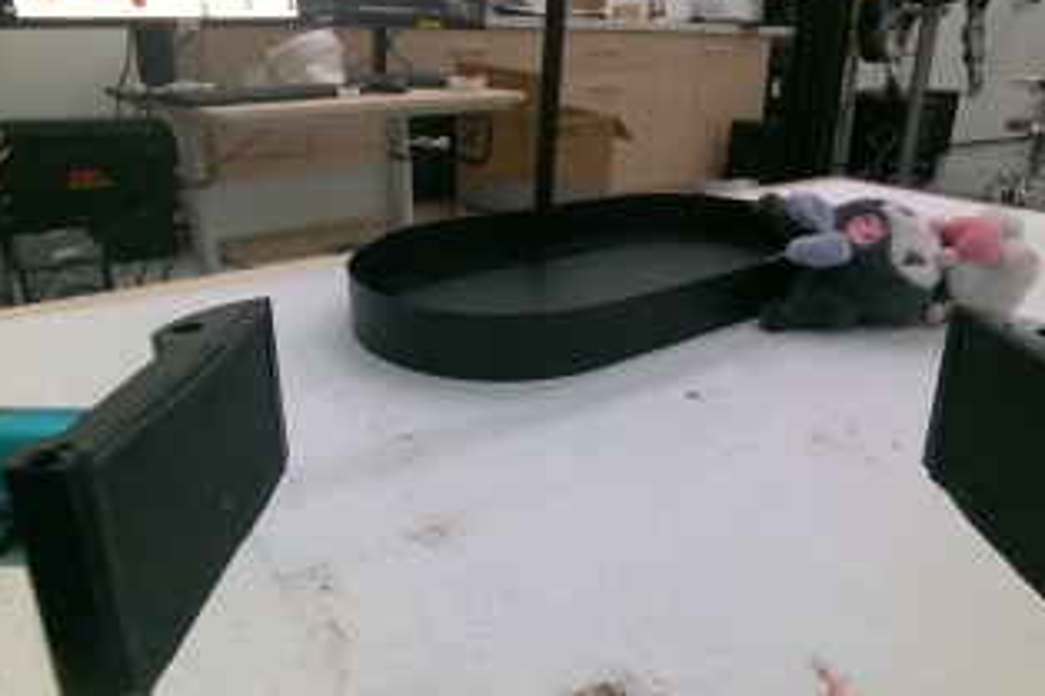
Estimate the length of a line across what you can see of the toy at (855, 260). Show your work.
True span ≈ 7.8 cm
Edges: (795, 262), (958, 257)
Span in the image = sqrt((958 - 795)^2 + (262 - 257)^2) = 163 px
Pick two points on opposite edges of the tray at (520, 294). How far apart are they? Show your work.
True span ≈ 21.0 cm
Edges: (356, 318), (781, 259)
Span in the image = sqrt((781 - 356)^2 + (318 - 259)^2) = 429 px
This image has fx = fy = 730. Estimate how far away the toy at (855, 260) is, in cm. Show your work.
Distance from the camera = focal length * true span / span in the image = 730 * 7.8 / 163 = 34.9 cm
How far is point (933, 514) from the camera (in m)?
0.222
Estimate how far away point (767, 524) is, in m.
0.216
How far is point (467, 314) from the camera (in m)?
0.292
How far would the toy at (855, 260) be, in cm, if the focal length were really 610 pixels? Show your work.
Distance from the camera = focal length * true span / span in the image = 610 * 7.8 / 163 = 29.2 cm
